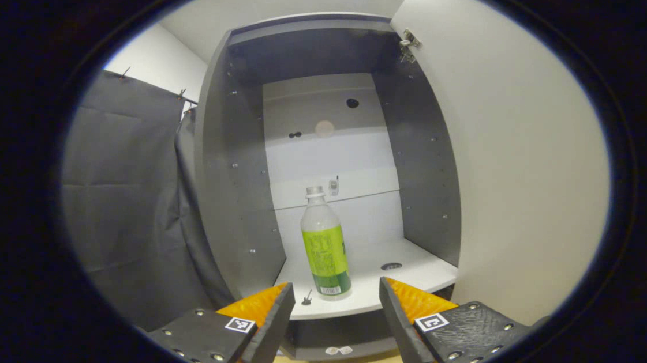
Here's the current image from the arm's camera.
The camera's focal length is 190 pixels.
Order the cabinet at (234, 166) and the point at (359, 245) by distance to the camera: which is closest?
The cabinet at (234, 166).

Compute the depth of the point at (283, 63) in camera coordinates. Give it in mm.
Roughly 420 millimetres.

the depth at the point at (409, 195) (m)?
0.471 metres.

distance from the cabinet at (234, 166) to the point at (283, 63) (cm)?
Around 38.0 centimetres, point to point.

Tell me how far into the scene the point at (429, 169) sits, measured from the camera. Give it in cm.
It's roughly 35.4 centimetres from the lens.

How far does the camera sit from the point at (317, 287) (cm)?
Estimated at 28.0 centimetres.

